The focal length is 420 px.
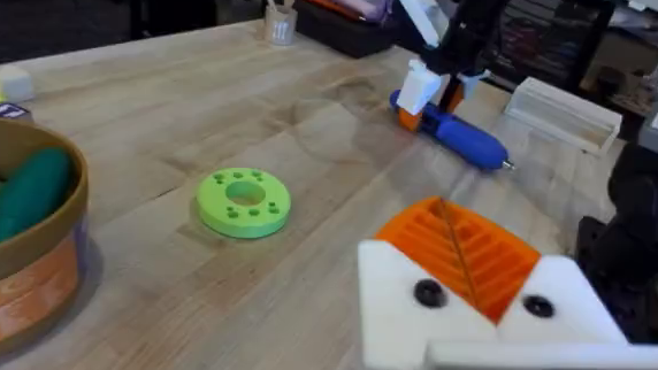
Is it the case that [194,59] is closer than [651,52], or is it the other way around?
[194,59]

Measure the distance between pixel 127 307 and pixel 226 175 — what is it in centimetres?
16.0

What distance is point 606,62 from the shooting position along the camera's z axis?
1.69 metres

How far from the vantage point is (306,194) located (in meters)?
0.46

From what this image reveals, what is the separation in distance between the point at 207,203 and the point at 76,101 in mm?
252

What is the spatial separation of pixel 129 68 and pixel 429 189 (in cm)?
45.0

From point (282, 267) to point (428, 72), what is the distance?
1.146 feet

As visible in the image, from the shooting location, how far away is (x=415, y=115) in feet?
2.00

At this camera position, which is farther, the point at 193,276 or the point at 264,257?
the point at 264,257

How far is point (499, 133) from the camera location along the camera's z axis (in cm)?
71.3

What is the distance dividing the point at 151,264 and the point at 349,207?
0.21 meters

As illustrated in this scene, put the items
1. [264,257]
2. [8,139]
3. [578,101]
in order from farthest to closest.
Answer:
1. [578,101]
2. [264,257]
3. [8,139]

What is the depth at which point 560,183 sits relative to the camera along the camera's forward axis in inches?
24.25

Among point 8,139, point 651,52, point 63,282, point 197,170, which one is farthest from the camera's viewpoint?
point 651,52

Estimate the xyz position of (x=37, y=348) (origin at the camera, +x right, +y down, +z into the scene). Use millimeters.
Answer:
(-186, 105, 269)

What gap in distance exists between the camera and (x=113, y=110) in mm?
507

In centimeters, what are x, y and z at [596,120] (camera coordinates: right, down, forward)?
(47.5, -11.5, 73.9)

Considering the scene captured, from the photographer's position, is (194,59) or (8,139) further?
(194,59)

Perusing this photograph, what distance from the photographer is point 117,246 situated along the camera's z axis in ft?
1.14

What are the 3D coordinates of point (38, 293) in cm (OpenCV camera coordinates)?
(-16.9, 6.3, 24.6)

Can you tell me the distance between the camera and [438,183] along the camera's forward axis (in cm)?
53.7

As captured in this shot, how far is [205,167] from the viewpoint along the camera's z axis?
459mm

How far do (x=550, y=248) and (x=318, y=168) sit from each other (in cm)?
28.6
